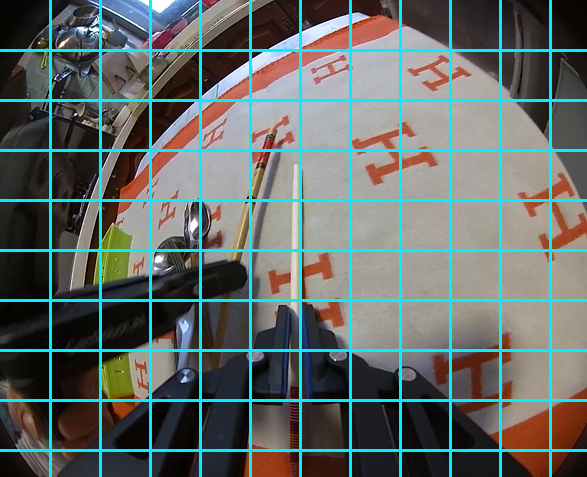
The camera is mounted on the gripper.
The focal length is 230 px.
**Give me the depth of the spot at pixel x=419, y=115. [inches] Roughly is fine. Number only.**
5

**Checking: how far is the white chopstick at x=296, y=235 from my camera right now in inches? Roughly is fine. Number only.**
6

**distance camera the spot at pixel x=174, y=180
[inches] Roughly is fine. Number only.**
11

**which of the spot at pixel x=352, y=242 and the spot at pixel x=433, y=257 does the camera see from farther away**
spot at pixel x=352, y=242

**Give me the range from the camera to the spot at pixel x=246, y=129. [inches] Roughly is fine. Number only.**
9

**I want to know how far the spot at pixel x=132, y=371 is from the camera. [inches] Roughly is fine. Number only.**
9

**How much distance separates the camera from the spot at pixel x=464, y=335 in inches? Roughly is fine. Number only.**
3

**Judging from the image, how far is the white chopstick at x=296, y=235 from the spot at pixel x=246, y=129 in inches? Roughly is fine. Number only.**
6

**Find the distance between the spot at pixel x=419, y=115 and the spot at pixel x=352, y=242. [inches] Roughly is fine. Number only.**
4

